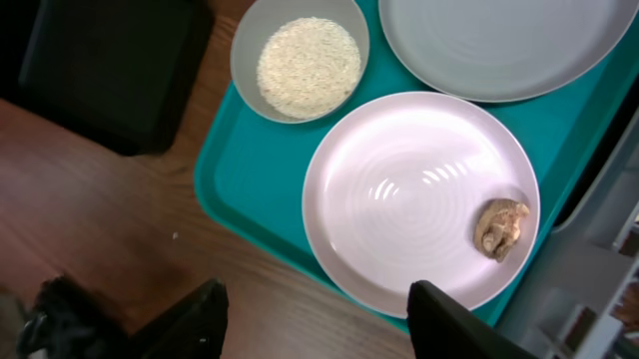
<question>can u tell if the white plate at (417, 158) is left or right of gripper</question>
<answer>right</answer>
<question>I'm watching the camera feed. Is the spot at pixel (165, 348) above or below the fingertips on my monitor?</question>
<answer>Below.</answer>
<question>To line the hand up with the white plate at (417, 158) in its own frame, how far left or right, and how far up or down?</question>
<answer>8.7 centimeters to the right, 3.0 centimeters down.</answer>
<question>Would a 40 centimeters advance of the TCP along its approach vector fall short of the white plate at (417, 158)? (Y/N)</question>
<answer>N.</answer>
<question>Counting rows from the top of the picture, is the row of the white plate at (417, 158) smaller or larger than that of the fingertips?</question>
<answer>Smaller.</answer>
